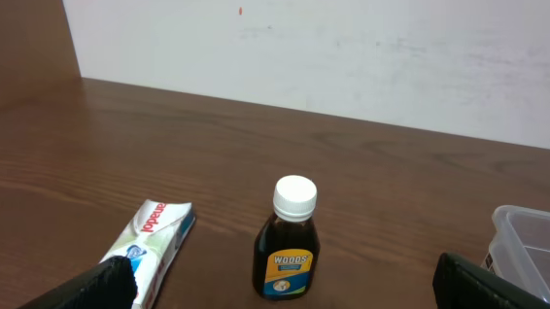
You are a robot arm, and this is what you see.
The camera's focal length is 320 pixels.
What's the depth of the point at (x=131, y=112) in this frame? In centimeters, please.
55.3 centimeters
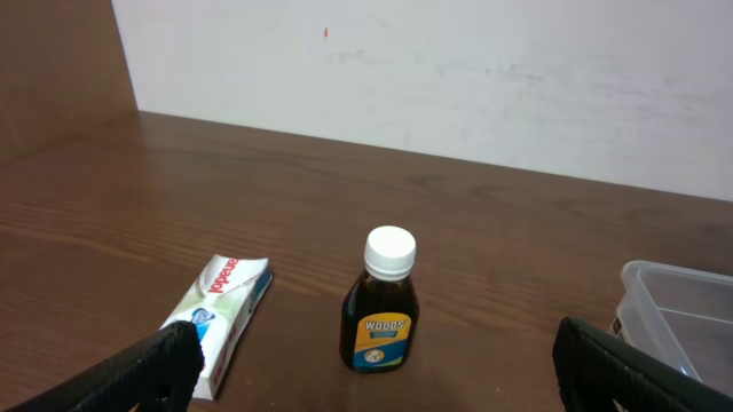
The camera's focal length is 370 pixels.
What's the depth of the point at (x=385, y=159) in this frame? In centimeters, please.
57.8 centimeters
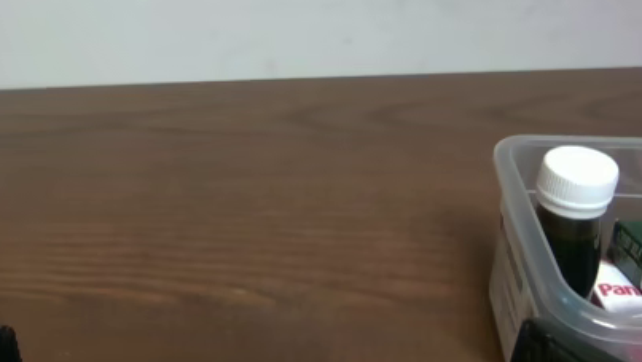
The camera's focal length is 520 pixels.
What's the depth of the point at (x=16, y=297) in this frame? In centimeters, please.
31.9 centimeters
